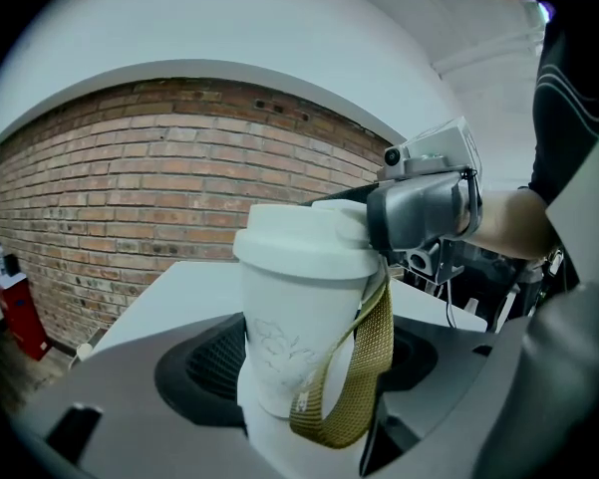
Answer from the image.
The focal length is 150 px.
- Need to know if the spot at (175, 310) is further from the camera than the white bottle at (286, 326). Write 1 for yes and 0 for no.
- 1
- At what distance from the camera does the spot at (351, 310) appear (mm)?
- That's 62 millimetres.
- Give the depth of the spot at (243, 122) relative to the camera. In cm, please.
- It's 45.1 centimetres away.
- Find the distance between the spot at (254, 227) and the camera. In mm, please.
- I'd estimate 60 millimetres.
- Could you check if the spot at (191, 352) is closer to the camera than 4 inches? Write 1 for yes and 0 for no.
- 1
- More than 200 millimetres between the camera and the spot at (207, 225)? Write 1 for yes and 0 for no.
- 1
